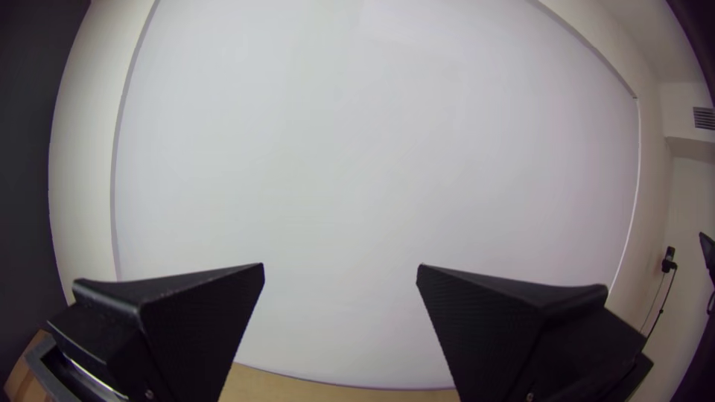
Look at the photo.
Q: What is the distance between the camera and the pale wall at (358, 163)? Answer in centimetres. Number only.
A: 51.0
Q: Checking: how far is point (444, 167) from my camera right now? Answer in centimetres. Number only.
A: 50.7
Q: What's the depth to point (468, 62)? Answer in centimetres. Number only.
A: 46.5
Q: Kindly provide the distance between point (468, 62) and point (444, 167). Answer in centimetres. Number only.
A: 25.8
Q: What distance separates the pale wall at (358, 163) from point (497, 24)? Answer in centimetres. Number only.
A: 52.4
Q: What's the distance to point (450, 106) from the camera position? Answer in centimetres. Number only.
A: 48.6
